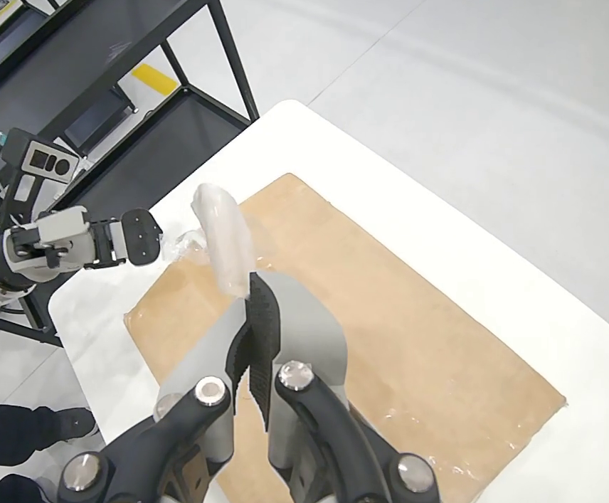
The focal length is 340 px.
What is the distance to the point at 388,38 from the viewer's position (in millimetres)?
1551

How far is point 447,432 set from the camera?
23.2cm

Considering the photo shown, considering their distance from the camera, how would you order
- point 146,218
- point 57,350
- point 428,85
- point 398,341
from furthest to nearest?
1. point 428,85
2. point 57,350
3. point 146,218
4. point 398,341

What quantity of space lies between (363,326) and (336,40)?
5.408 feet

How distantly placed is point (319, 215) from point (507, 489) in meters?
0.342

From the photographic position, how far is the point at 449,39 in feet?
4.873

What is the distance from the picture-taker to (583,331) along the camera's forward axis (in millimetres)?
411

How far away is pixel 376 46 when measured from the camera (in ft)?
5.058

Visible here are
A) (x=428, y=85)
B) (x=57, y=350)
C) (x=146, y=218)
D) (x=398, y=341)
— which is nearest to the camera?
(x=398, y=341)

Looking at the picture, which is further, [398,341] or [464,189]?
[464,189]

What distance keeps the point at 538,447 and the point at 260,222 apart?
374 mm

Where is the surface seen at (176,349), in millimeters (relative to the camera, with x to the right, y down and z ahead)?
(-121, 95, 303)

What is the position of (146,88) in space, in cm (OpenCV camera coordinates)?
(-81.1, -81.9, 172.4)

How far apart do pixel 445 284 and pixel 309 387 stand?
1.375 feet

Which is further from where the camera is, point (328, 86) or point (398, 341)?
point (328, 86)

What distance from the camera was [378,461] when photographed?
0.233 ft

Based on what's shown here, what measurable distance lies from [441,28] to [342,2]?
507 mm

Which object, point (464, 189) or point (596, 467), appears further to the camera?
point (464, 189)

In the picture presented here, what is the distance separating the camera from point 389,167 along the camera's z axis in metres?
0.551

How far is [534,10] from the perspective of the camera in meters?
1.487

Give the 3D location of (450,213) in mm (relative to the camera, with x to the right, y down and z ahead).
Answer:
(196, -46, 500)

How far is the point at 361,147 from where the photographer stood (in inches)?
22.74

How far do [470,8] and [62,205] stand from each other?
1.773 meters
